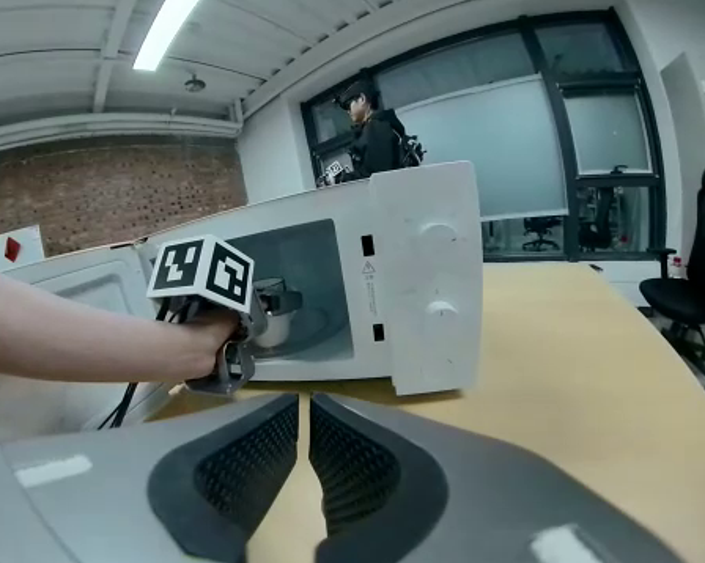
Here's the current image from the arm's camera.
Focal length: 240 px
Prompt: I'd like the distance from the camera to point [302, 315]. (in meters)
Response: roughly 0.460 meters

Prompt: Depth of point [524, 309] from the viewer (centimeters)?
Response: roughly 43.1 centimeters

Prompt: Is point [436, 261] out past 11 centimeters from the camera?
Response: yep

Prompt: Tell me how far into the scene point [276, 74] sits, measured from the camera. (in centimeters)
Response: roughly 226.1 centimeters

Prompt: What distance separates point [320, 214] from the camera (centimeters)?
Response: roughly 24.9 centimeters

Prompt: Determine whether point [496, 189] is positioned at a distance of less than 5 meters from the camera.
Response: yep

